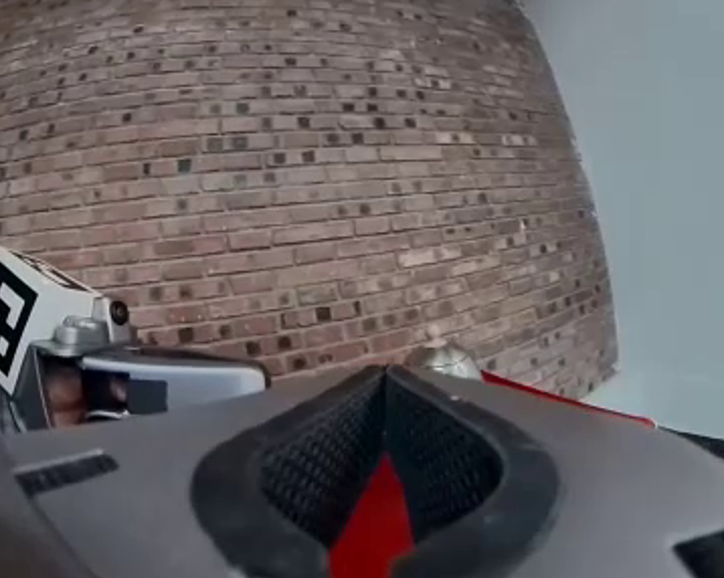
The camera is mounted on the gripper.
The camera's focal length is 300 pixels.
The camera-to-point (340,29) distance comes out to 0.85 m.
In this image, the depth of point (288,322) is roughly 0.85 m.
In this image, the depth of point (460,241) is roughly 0.98 m.
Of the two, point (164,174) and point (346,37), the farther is point (346,37).
